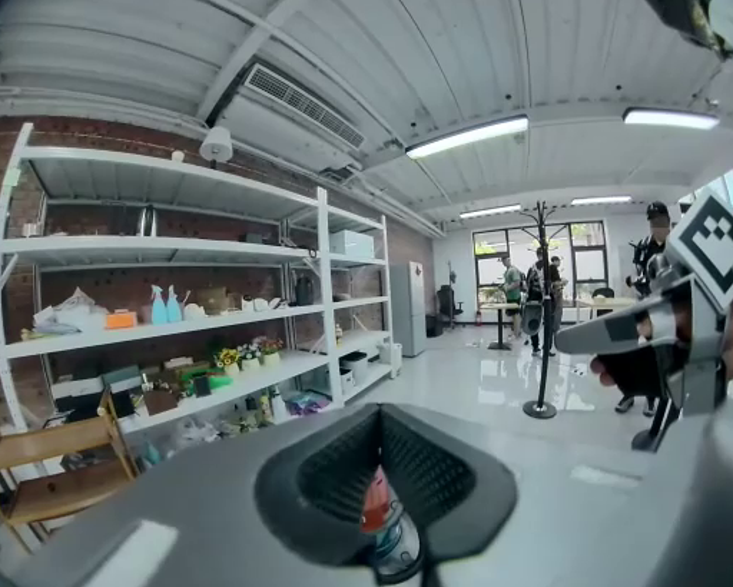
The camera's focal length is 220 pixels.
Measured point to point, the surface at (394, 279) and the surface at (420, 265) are 53 centimetres apart.
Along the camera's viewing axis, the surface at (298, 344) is 209 centimetres out.
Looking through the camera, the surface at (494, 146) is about 224 centimetres away.
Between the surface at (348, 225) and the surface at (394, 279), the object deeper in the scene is the surface at (394, 279).
